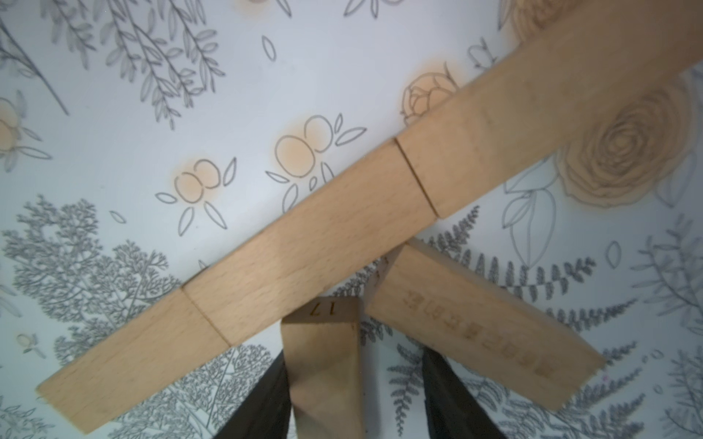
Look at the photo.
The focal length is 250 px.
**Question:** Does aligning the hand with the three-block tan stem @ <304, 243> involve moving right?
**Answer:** No.

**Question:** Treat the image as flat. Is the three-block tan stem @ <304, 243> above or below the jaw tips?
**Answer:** Above.

